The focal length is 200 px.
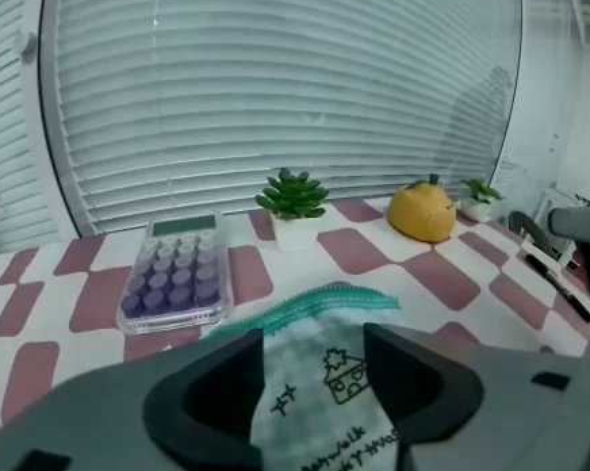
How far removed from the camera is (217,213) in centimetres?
24.9

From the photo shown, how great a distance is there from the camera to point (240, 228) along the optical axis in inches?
10.60

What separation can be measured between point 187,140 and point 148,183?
0.084 meters

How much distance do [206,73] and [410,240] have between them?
0.351 meters

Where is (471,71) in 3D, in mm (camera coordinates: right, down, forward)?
(419, -391, 298)

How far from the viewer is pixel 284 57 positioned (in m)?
0.222

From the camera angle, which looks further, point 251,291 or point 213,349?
point 251,291

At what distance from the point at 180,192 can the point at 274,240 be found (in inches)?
6.30

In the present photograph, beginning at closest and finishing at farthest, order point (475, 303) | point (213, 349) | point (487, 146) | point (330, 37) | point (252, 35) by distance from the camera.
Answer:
1. point (213, 349)
2. point (475, 303)
3. point (252, 35)
4. point (330, 37)
5. point (487, 146)

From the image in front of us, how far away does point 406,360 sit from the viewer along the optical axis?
61 millimetres

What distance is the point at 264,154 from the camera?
0.291m

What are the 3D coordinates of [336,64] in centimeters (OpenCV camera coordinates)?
(5.9, -25.8, 24.5)

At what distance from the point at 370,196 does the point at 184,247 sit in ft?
1.159

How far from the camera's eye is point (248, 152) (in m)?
0.282

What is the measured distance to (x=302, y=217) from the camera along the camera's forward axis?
0.664 feet

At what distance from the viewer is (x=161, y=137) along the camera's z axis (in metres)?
0.229

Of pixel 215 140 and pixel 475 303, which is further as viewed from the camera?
pixel 215 140

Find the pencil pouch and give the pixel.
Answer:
(328, 416)
